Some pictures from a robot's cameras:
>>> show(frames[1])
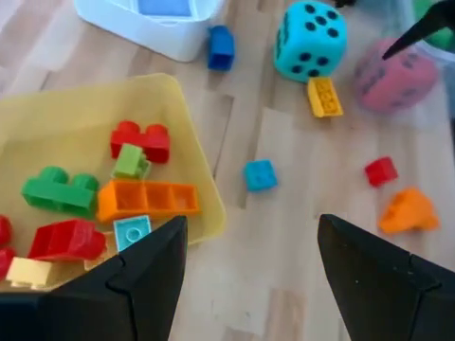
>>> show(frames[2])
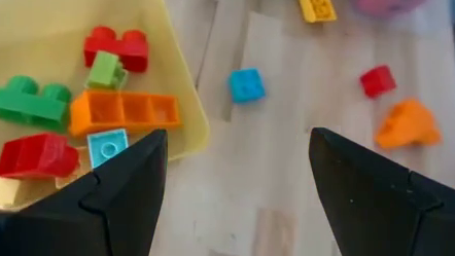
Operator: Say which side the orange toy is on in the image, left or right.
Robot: right
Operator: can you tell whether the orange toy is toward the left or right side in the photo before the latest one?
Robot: right
